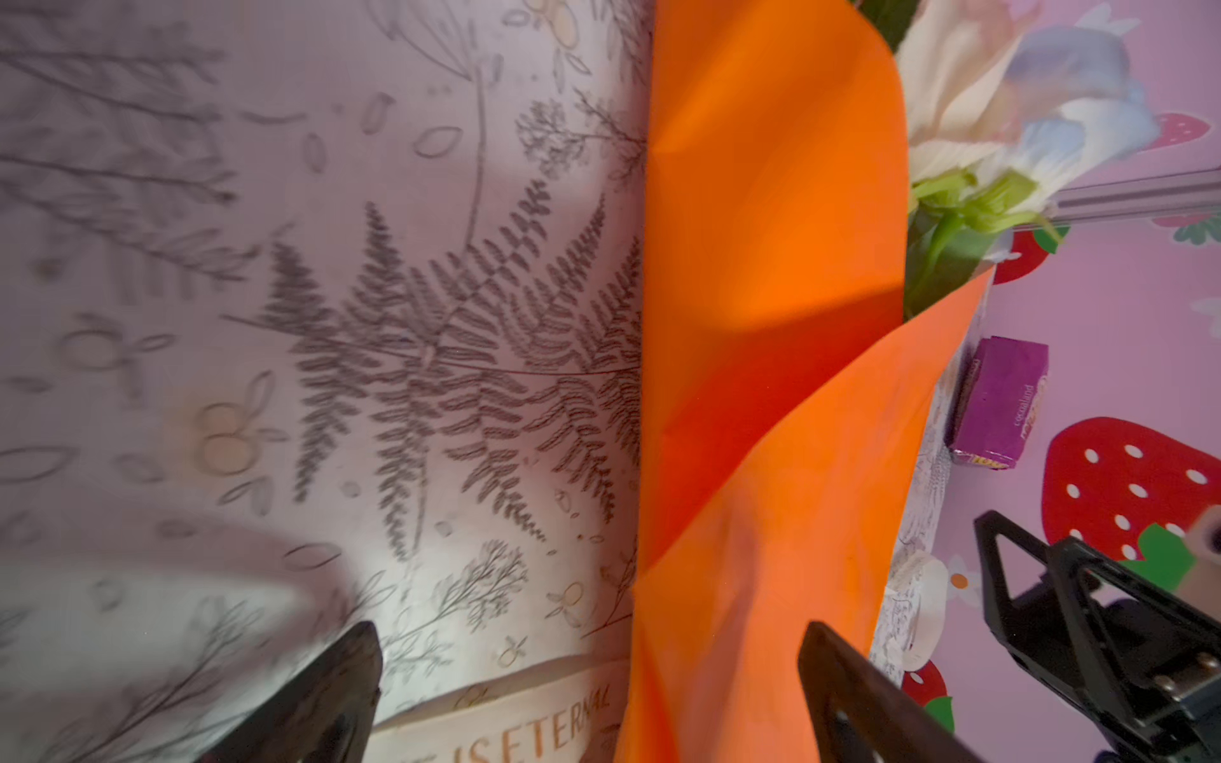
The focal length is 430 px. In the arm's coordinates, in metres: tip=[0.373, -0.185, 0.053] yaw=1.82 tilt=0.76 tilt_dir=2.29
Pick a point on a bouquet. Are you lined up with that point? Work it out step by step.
Bouquet: at (1024, 104)
Going straight down, the gripper lands at: (494, 566)
Error right in the picture ~ 0.170 m
Error up in the picture ~ 0.139 m
Picture right, in the arm's axes = (cos(yaw), sin(yaw)) = (cos(1.82), sin(1.82)) = (-0.247, 0.969)
Picture up, in the arm's axes = (-sin(yaw), cos(yaw)) = (-0.969, -0.247)
Move = error right * picture right + error up * picture up = 0.170 * (-0.247, 0.969) + 0.139 * (-0.969, -0.247) = (-0.177, 0.130) m
New position = tip + move = (0.373, -0.185) + (-0.177, 0.130) = (0.196, -0.055) m
Length of the move = sqrt((-0.177)**2 + 0.130**2) = 0.220 m
Lined up (within 0.02 m)? 0.220 >= 0.02, so no
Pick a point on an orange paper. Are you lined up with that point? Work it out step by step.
Orange paper: at (807, 218)
Going straight down, the gripper lands at: (494, 566)
Error right in the picture ~ 0.071 m
Error up in the picture ~ 0.093 m
Picture right, in the arm's axes = (cos(yaw), sin(yaw)) = (cos(1.82), sin(1.82)) = (-0.247, 0.969)
Picture up, in the arm's axes = (-sin(yaw), cos(yaw)) = (-0.969, -0.247)
Move = error right * picture right + error up * picture up = 0.071 * (-0.247, 0.969) + 0.093 * (-0.969, -0.247) = (-0.108, 0.046) m
New position = tip + move = (0.373, -0.185) + (-0.108, 0.046) = (0.265, -0.139) m
Length of the move = sqrt((-0.108)**2 + 0.046**2) = 0.117 m
Lined up (within 0.02 m)? 0.117 >= 0.02, so no
